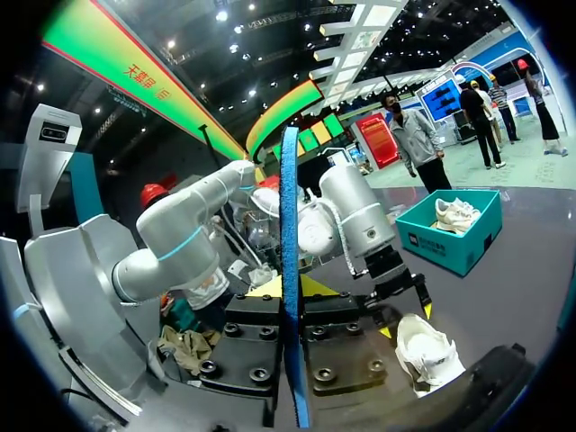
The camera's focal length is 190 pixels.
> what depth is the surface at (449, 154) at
398 centimeters
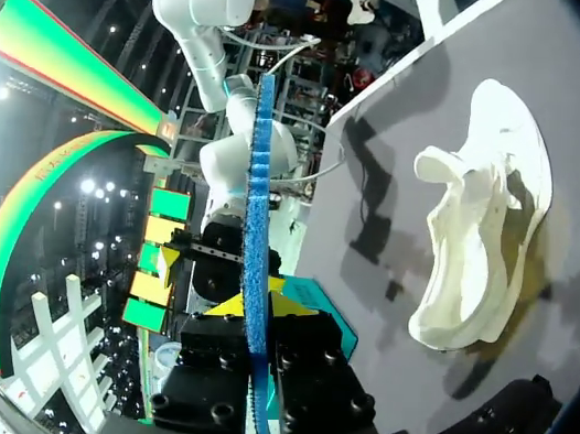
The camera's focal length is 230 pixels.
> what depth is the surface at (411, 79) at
40 centimeters
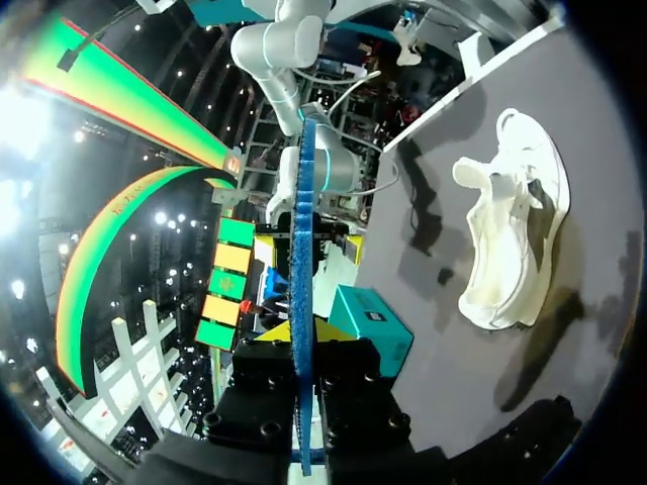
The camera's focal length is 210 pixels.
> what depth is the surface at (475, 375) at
21 centimeters
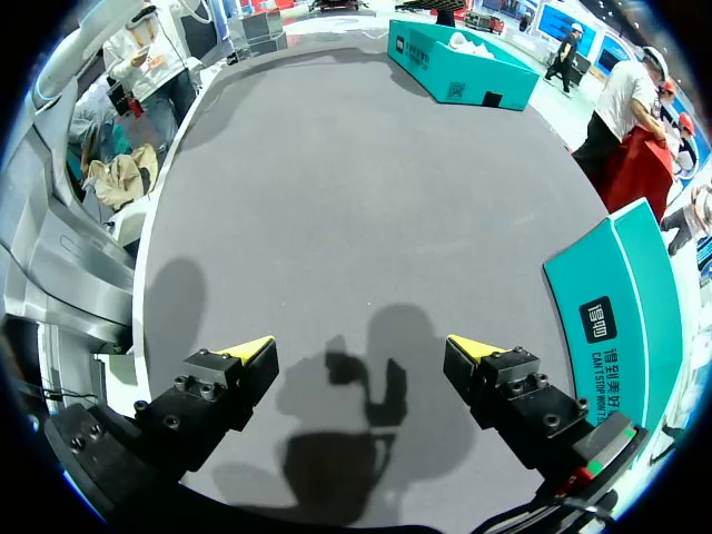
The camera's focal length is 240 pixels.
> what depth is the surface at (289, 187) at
33 centimeters
